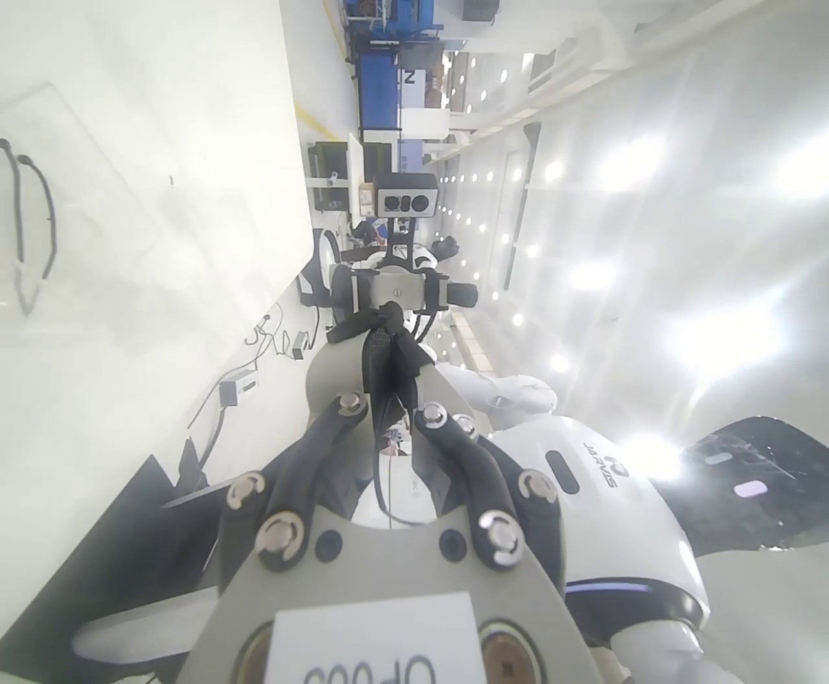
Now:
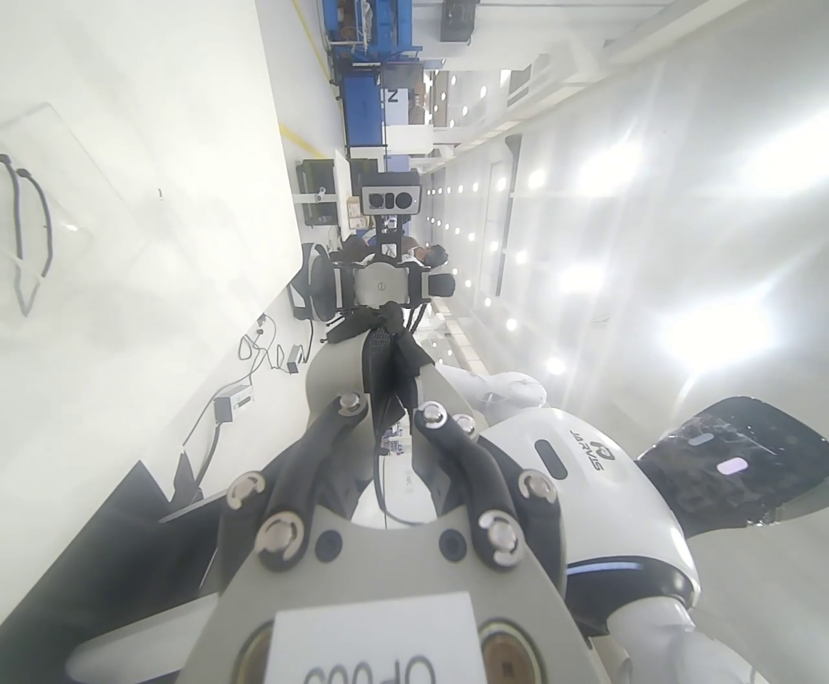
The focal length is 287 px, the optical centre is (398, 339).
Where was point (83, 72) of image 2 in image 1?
[92, 47]
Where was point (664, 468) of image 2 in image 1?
[678, 487]
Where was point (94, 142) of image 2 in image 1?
[103, 126]
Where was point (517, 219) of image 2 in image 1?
[531, 212]
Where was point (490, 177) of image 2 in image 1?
[506, 167]
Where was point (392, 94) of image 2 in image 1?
[409, 75]
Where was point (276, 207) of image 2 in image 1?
[289, 195]
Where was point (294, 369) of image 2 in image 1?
[299, 355]
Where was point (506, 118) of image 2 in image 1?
[526, 105]
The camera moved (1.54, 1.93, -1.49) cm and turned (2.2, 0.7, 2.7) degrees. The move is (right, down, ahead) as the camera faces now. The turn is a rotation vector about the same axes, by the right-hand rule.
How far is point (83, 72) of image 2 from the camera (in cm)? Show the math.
Match in image 1: (92, 47)
Lens distortion: small
With the camera's turn undone = (92, 47) rotated by (-2.2, -0.7, -2.7) degrees = (83, 79)
Disparity in y = 79 - 72 = 7 px, too small to triangulate
Estimated depth ≈ 23.5 cm
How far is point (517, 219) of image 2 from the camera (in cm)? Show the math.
Match in image 1: (531, 212)
Lens distortion: small
With the camera's turn undone = (531, 212) rotated by (-2.2, -0.7, -2.7) degrees = (519, 220)
Disparity in x = 519 - 517 = 2 px, too small to triangulate
Estimated depth ≈ 540.4 cm
